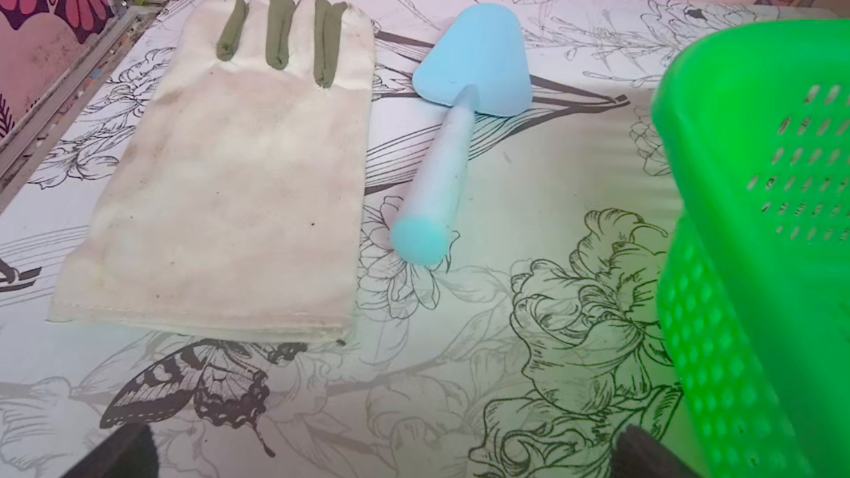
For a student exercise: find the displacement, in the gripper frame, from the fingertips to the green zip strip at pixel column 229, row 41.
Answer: 10.3 cm to the left, 2.9 cm up, 25.5 cm forward
